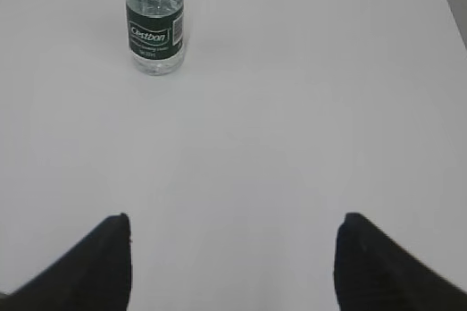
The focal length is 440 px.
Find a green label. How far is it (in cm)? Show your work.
Pixel: (156, 37)
Edges: (129, 32), (182, 32)
Apparent size = 182 − 129 = 53 px
Physical size ≈ 5.3 cm
Depth = focal length × physical size ÷ apparent size = 440 × 5.3 ÷ 53 = 44.0 cm
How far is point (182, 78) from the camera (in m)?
0.478
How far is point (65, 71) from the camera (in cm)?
46.1
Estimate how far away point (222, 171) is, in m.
0.410
